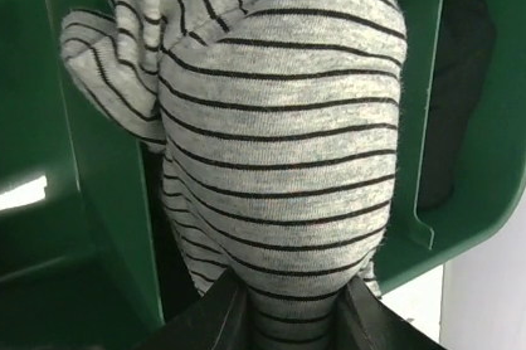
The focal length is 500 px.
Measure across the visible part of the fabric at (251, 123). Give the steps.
Actual size ≈ 6.5 cm
Endpoints: (162, 174), (404, 37)
Size in pixels = √((404 − 162)² + (174 − 37)²) = 278 px
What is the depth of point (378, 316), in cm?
9.7
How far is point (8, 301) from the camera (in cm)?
17.6
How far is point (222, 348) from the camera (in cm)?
8.2
